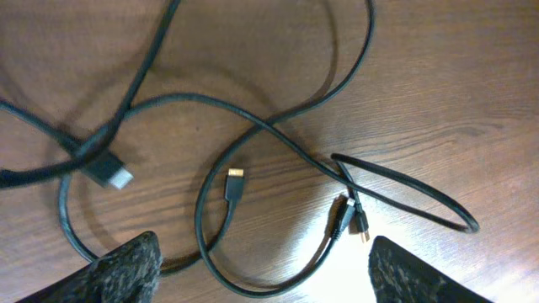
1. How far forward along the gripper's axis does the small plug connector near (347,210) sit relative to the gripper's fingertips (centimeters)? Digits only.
15.0
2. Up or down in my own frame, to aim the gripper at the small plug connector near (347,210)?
down
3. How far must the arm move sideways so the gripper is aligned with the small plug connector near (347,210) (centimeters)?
7.8 to the right
